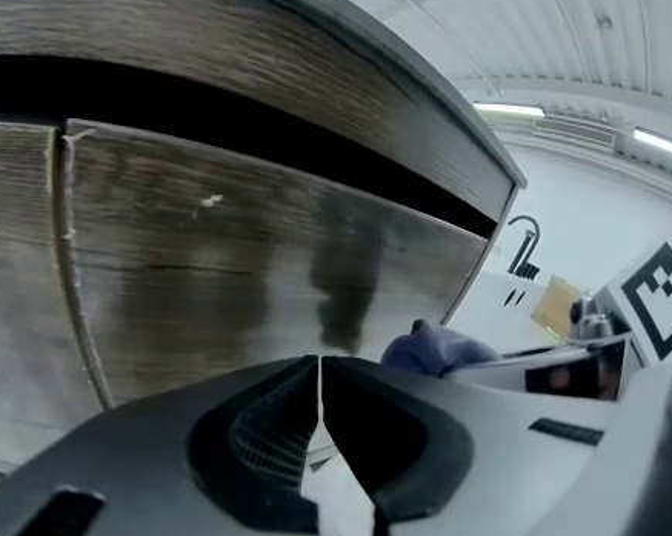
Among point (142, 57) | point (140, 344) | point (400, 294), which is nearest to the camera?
point (142, 57)

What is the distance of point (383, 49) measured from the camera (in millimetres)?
93

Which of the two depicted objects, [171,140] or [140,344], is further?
[140,344]

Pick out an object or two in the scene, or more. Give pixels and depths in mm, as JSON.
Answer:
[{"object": "cloth", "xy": [432, 350], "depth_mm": 160}]

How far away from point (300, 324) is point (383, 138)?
14.2cm

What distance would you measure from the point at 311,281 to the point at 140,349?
0.414 feet

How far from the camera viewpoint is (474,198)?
199 millimetres

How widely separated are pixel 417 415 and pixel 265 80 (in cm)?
13.5

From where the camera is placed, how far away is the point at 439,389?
7.0cm

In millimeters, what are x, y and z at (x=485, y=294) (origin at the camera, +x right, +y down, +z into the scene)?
(635, 119, 918)

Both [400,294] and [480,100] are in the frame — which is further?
[480,100]

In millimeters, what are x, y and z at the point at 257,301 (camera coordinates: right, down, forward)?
(-51, 23, 146)

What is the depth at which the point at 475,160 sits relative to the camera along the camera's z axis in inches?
6.87

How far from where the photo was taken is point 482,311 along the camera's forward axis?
3.202ft

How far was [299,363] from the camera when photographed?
0.101m

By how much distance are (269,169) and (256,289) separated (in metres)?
0.074

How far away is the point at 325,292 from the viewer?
171mm

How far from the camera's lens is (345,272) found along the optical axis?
0.556ft
